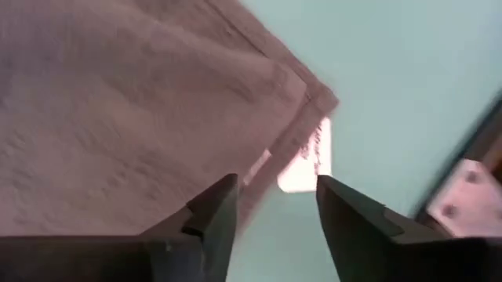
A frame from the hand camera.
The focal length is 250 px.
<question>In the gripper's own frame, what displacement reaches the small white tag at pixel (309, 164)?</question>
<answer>3.0cm right / 2.4cm down / 7.0cm forward</answer>
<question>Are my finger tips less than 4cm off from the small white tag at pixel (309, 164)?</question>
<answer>no</answer>
